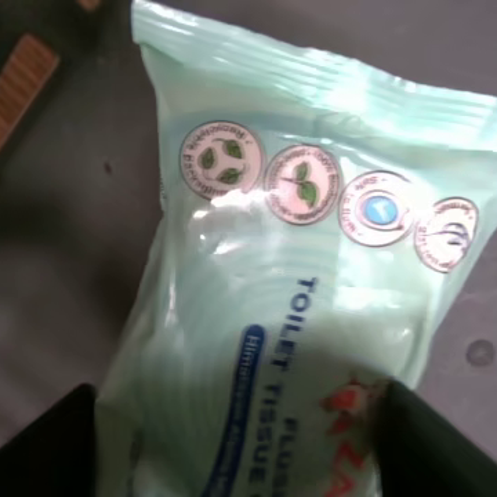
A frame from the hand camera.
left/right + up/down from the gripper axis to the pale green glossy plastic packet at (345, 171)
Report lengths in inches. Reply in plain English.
I'd say 0.8 inches to the right and 2.0 inches up.
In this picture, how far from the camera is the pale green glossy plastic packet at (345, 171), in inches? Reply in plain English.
Approximately 3.1 inches.
